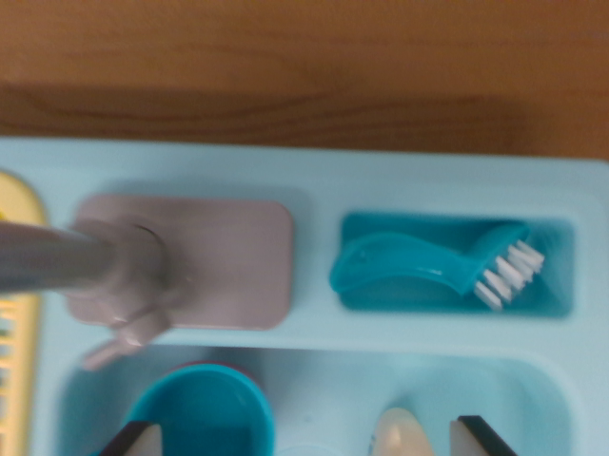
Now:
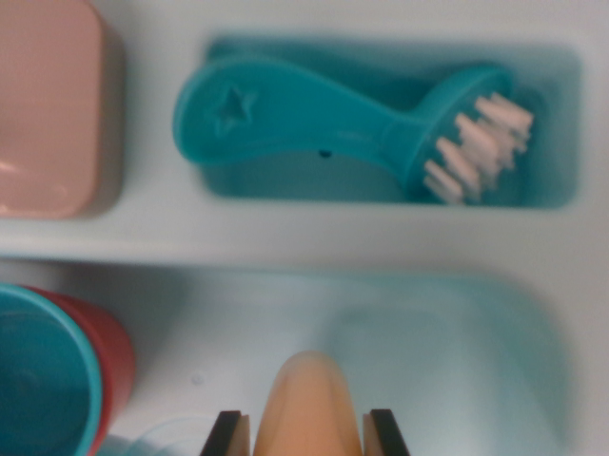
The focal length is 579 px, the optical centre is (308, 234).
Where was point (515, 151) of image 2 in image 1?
[533, 274]
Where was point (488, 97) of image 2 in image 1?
[515, 245]
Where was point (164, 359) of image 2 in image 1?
[286, 404]
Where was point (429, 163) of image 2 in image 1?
[478, 283]
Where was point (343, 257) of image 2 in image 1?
[429, 349]
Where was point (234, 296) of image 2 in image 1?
[334, 359]
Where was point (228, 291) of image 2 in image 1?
[330, 355]
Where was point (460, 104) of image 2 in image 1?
[498, 251]
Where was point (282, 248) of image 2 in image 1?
[391, 343]
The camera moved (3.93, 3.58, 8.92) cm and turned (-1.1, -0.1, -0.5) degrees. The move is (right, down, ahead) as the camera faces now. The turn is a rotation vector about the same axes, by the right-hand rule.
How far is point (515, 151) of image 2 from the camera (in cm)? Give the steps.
Match in image 1: (533, 274)
Lens distortion: small
With the camera's turn undone = (533, 274) rotated by (1.1, 0.1, 0.5) degrees = (534, 265)
Parallax in y = 265 - 151 = 114 px
Pixels from centre = 265 - 234 = 31 px
Depth = (focal length * move down - pixels from centre * move ahead) / parallax = (579 * 3.58 - 31 * 8.92) / 114 = (2072.82 - 276.52) / 114 = 1796.3 / 114 = 15.8 cm
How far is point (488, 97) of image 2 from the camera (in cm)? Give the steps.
Match in image 1: (515, 245)
Lens distortion: small
With the camera's turn undone = (515, 245) rotated by (1.1, 0.1, 0.5) degrees = (516, 236)
Parallax in y = 236 - 97 = 139 px
Pixels from centre = 236 - 234 = 2 px
Depth = (focal length * move down - pixels from centre * move ahead) / parallax = (579 * 3.58 - 2 * 8.92) / 139 = (2072.82 - 17.84) / 139 = 2054.98 / 139 = 14.8 cm
